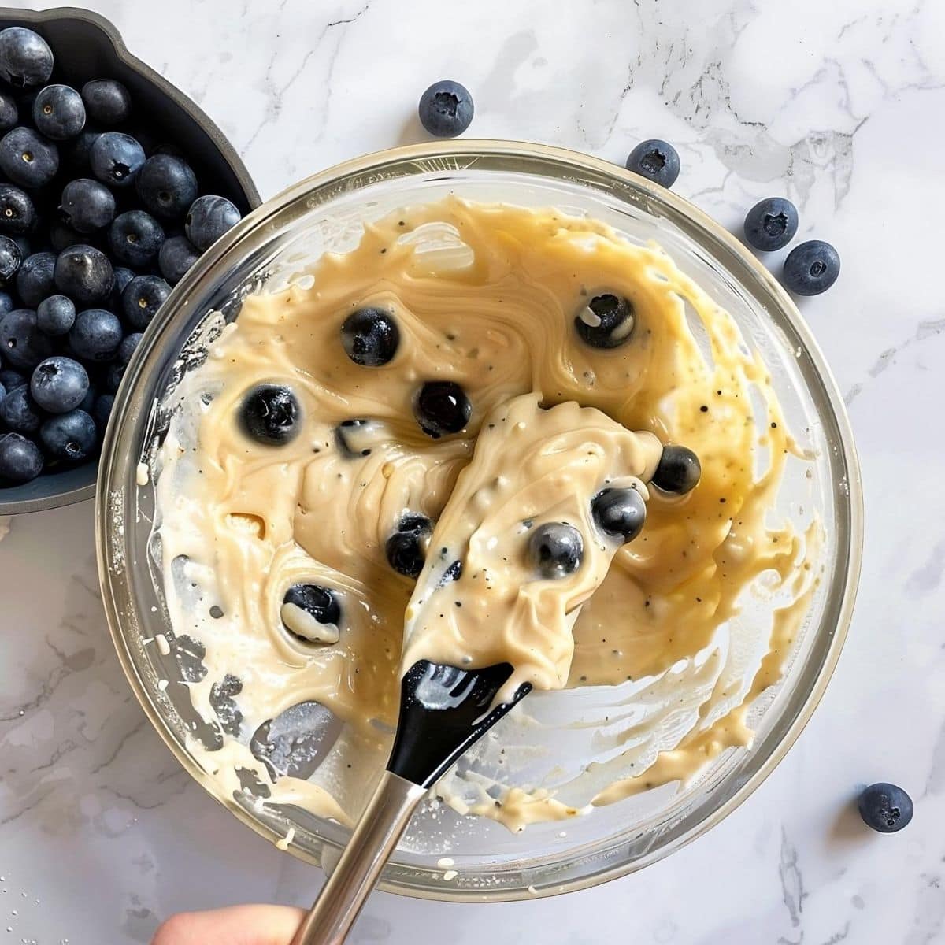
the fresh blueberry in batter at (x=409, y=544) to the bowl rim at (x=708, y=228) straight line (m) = 0.12
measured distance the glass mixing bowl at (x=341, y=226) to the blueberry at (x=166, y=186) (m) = 0.06
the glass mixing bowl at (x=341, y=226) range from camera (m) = 0.43
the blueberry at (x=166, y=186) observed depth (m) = 0.46
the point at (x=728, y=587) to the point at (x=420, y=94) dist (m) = 0.18
